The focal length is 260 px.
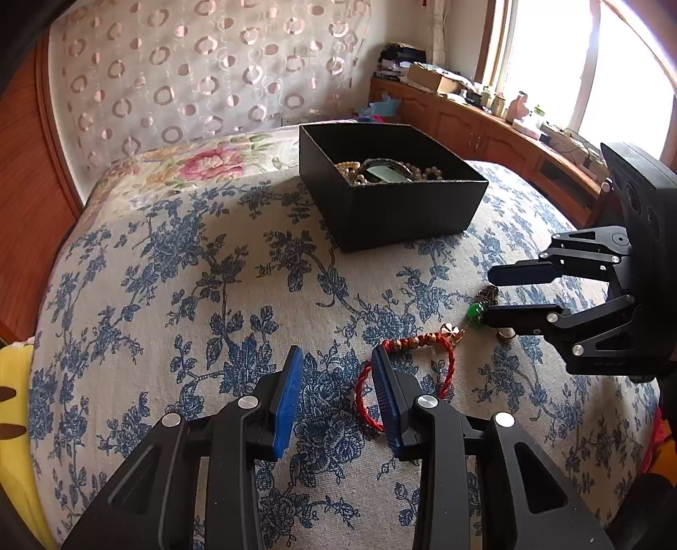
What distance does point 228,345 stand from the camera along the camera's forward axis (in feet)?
0.447

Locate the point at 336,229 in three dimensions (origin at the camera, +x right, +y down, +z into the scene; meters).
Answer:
(-0.001, -0.042, 0.184)

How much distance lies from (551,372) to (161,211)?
36.5cm

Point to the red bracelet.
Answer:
(406,368)

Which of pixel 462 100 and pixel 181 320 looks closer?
pixel 181 320

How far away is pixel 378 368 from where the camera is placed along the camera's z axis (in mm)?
101

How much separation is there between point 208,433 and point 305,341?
0.272 ft

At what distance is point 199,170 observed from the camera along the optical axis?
825 mm

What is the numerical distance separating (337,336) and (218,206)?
0.165 m

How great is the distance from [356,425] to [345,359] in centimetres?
3.7

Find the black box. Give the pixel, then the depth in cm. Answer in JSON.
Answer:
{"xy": [392, 186], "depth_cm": 14.9}

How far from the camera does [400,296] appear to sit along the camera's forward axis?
16.8 cm

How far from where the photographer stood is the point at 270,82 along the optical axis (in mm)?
1390

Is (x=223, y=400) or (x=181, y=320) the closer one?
(x=223, y=400)

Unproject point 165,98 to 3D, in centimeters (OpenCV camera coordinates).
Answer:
(-116.4, -127.9, 110.4)

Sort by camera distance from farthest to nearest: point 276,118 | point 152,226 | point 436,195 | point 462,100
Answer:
point 276,118 → point 462,100 → point 152,226 → point 436,195

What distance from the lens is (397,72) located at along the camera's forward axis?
144.4 cm

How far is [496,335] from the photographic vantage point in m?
0.153

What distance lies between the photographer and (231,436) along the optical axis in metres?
0.061
